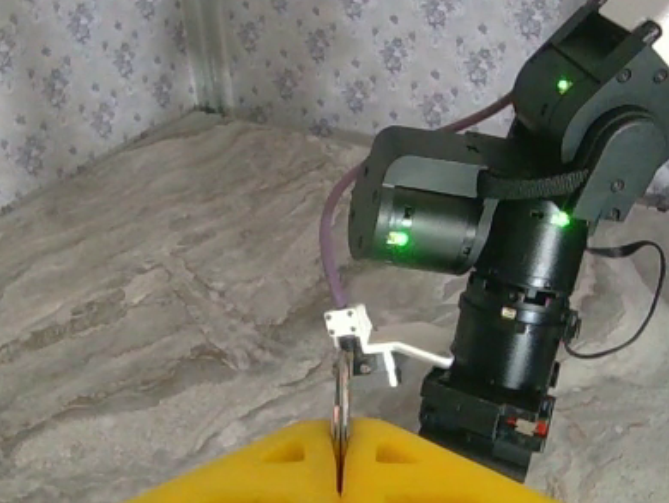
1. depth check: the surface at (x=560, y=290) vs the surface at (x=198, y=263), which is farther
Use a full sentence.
Of the surface at (x=560, y=290) and the surface at (x=198, y=263), the more distant from the viewpoint is the surface at (x=198, y=263).
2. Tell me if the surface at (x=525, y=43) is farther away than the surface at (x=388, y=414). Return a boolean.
true
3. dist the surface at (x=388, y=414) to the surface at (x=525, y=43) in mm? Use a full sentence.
The Euclidean distance from the surface at (x=388, y=414) to the surface at (x=525, y=43) measures 486 mm.
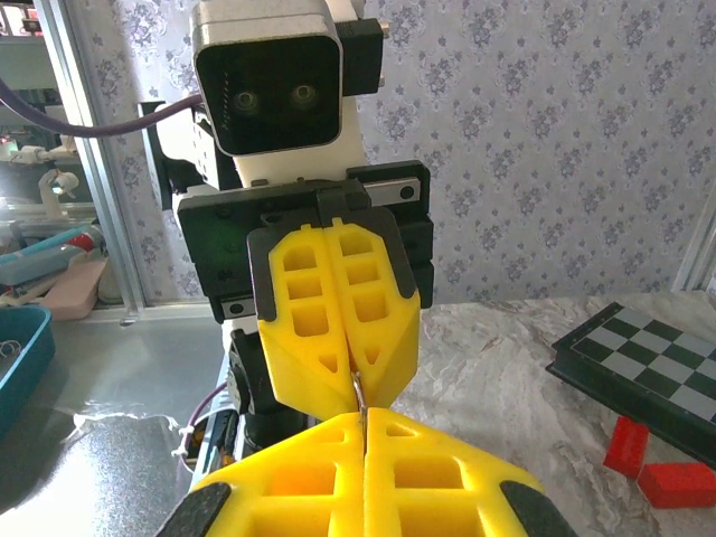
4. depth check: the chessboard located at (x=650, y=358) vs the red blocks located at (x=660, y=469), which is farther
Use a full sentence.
Of the chessboard located at (x=650, y=358) and the red blocks located at (x=660, y=469), the more distant from the viewpoint is the chessboard.
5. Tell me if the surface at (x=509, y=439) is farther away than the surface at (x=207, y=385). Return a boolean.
false
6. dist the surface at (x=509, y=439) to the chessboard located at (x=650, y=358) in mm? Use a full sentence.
The Euclidean distance from the surface at (x=509, y=439) to the chessboard located at (x=650, y=358) measures 227 mm.
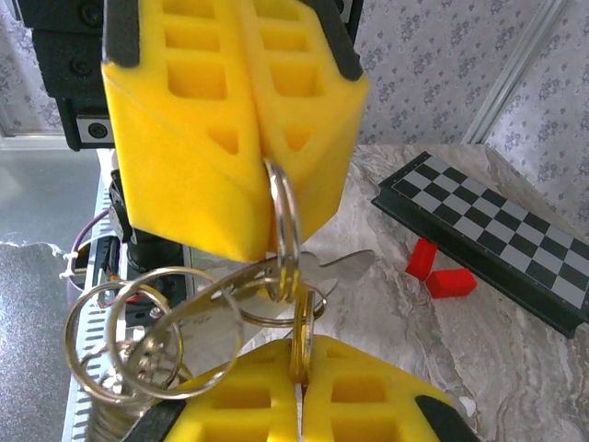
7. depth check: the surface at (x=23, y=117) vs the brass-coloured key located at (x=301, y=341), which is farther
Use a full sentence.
Of the surface at (x=23, y=117) and the brass-coloured key located at (x=301, y=341), the more distant from the viewpoint is the surface at (x=23, y=117).
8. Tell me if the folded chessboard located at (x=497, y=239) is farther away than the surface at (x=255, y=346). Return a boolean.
true
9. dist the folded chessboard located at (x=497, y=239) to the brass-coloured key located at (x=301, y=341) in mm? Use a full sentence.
The Euclidean distance from the folded chessboard located at (x=497, y=239) to the brass-coloured key located at (x=301, y=341) measures 586 mm.
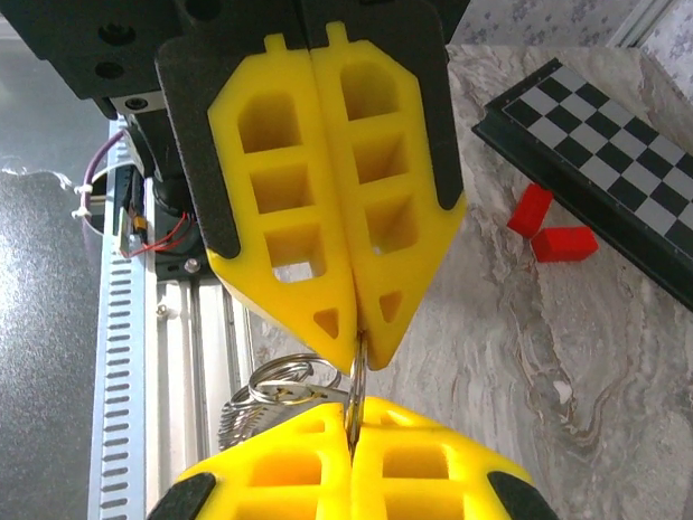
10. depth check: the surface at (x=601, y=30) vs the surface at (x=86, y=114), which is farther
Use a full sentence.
Of the surface at (x=601, y=30) and the surface at (x=86, y=114), the more distant from the viewpoint is the surface at (x=601, y=30).
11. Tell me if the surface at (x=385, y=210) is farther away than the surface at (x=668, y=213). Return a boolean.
false
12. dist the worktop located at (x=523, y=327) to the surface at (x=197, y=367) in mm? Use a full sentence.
The Euclidean distance from the worktop located at (x=523, y=327) to the surface at (x=197, y=367) measures 323 mm.
